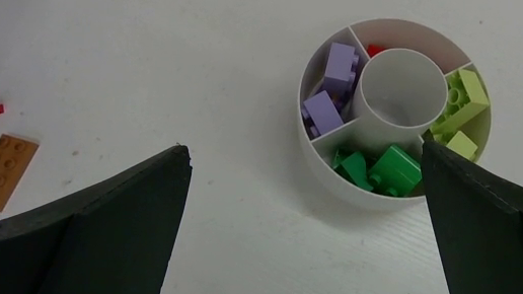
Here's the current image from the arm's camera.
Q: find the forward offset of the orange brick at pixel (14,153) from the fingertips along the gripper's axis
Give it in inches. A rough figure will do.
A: 4
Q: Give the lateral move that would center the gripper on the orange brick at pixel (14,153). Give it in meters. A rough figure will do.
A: left: 0.27
